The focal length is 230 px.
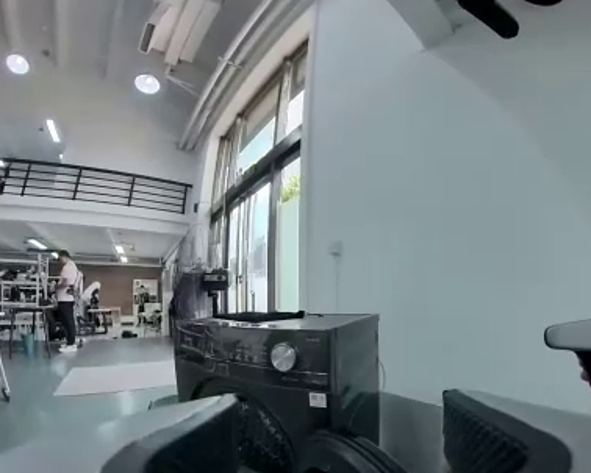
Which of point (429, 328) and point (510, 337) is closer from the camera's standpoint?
point (510, 337)

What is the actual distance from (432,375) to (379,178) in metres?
1.088

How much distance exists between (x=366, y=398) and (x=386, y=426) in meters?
0.341

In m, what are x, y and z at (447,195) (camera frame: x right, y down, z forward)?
(0.683, -0.211, 0.950)

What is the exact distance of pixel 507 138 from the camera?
75.1 centimetres

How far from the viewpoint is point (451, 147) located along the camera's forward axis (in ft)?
3.178

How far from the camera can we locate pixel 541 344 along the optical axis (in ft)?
1.680

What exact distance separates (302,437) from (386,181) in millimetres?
1240

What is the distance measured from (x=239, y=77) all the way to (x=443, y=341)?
4968mm

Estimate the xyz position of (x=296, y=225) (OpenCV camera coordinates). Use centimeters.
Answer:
(0.6, -11.6, 250.3)

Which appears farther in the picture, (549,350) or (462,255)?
(462,255)

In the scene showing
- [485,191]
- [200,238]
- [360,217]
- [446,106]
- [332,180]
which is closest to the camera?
[485,191]

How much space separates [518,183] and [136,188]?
6.462 meters

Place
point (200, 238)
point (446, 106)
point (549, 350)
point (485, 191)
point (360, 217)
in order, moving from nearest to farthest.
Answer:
point (549, 350) < point (485, 191) < point (446, 106) < point (360, 217) < point (200, 238)

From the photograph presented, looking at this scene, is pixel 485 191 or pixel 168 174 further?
pixel 168 174

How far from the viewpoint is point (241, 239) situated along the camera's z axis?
3475 mm

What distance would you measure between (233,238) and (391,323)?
10.390 feet

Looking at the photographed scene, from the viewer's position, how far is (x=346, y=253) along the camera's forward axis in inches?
56.00

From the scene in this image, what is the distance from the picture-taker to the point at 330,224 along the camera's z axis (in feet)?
5.170

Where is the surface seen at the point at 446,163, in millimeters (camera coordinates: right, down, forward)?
(693, -378, 979)

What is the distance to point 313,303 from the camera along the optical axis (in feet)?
5.228

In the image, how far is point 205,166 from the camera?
517.1cm

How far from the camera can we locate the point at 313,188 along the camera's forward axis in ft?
5.904
